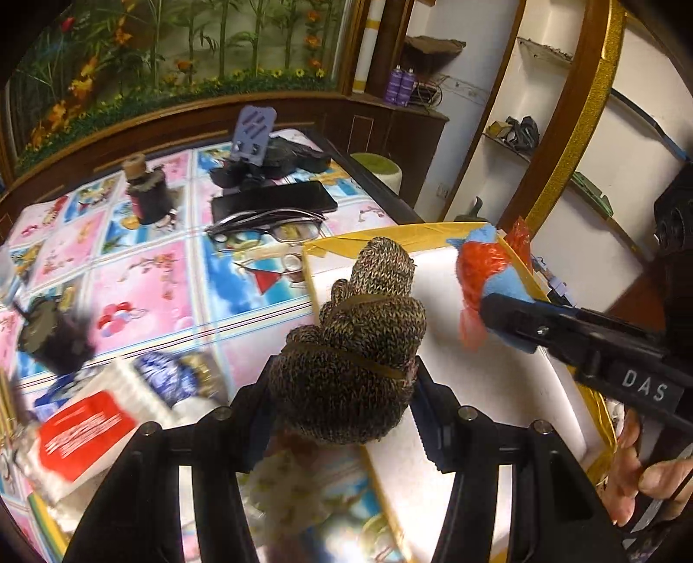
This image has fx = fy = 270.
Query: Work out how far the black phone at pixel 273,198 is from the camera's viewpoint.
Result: about 32.7 cm
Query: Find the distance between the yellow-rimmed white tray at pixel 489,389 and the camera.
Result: about 20.5 cm
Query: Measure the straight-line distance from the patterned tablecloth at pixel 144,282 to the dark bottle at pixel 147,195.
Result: about 12.0 cm
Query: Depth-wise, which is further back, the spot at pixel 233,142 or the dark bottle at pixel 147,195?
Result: the spot at pixel 233,142
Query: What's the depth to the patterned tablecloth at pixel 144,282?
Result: about 22.6 cm
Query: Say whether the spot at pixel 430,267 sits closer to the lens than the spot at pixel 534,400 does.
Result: no
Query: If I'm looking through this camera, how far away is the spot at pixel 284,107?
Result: about 99.3 cm
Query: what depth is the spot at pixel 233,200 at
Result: about 31.7 cm
